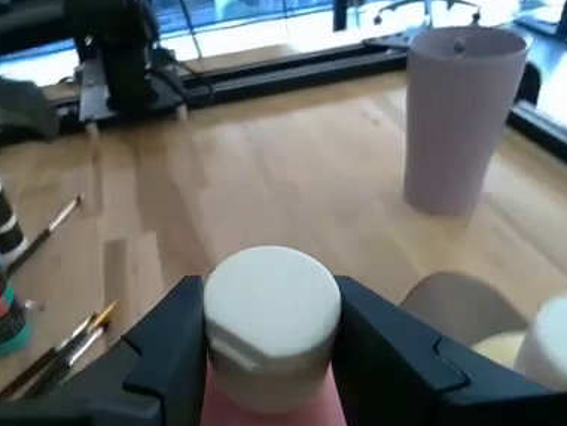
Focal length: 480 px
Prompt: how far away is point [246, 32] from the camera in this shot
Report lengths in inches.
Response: The depth is 129.2 in.

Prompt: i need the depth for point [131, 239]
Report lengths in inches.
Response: 15.6 in from the camera.

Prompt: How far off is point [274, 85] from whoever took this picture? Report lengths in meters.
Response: It's about 0.609 m away.

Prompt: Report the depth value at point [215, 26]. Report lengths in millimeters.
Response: It's 3353 mm away.

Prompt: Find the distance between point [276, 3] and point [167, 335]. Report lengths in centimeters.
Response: approx 360.7 cm

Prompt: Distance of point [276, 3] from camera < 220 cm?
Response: No

